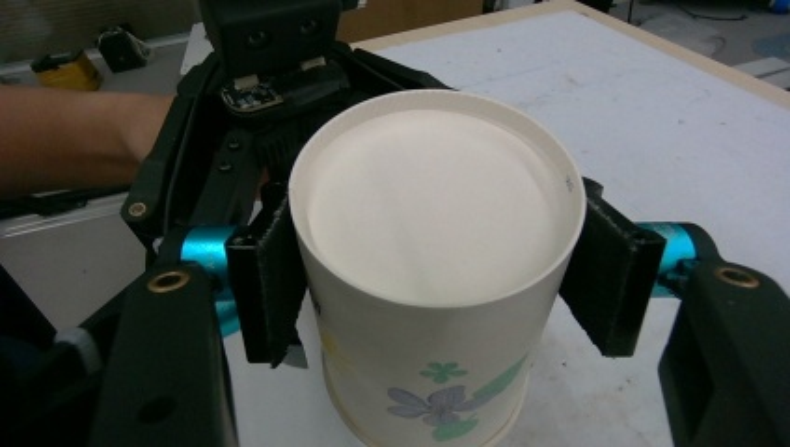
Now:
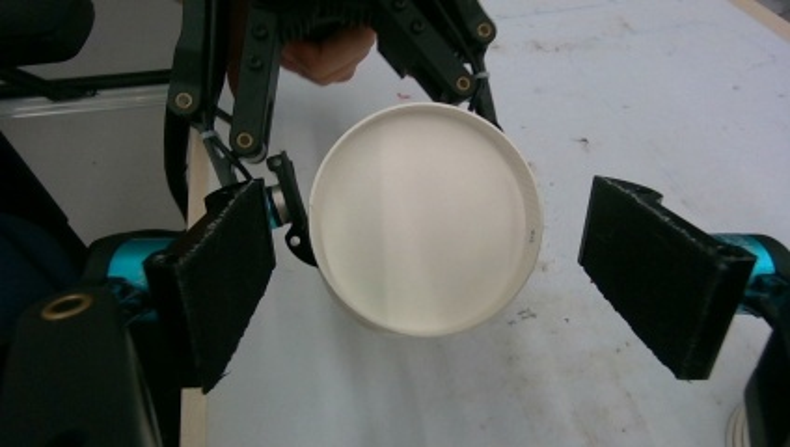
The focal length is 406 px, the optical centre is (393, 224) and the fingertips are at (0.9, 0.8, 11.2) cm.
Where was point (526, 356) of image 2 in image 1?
[530, 408]
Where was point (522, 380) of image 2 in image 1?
[529, 435]
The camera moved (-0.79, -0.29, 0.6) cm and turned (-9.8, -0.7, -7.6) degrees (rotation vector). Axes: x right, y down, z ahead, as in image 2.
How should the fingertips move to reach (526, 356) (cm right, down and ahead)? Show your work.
In image 1: (530, 408)
Lens distortion: small
Without the rotation = (530, 408) rotated by (9.8, 0.7, 7.6) degrees = (507, 346)
Shift in x = 507 − 526 = -19 px
Pixels from centre = 507 − 393 = 114 px
Depth = (focal length × move right − pixels from centre × move ahead) ÷ shift = (406 × (-0.79) − 114 × 0.6) ÷ (-19) = (-320.74 − 68.4) ÷ (-19) = -389.14 ÷ (-19) = 20.5 cm
Right of the camera = (x − centre x) × depth ÷ focal length = (526 − 393) × 20.5 ÷ 406 = 6.7 cm
Down from the camera = (y − centre y) × depth ÷ focal length = (356 − 224) × 20.5 ÷ 406 = 6.7 cm
Offset = (right, down, depth) − fingertips = (6.7, 6.7, 20.5) − (0.9, 0.8, 11.2) = (5.8, 5.9, 9.3) cm
Between the fingers? no
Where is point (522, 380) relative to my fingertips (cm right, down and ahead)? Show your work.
In image 1: (529, 435)
Lens distortion: small
Without the rotation = (529, 435) rotated by (9.8, 0.7, 7.6) degrees = (502, 369)
Shift in x = 502 − 522 = -20 px
Pixels from centre = 502 − 393 = 109 px
Depth = (focal length × move right − pixels from centre × move ahead) ÷ shift = (406 × (-0.79) − 109 × 0.6) ÷ (-20) = (-320.74 − 65.4) ÷ (-20) = -386.14 ÷ (-20) = 19.3 cm
Right of the camera = (x − centre x) × depth ÷ focal length = (522 − 393) × 19.3 ÷ 406 = 6.1 cm
Down from the camera = (y − centre y) × depth ÷ focal length = (380 − 224) × 19.3 ÷ 406 = 7.4 cm
Offset = (right, down, depth) − fingertips = (6.1, 7.4, 19.3) − (0.9, 0.8, 11.2) = (5.2, 6.6, 8.1) cm
Between the fingers? no
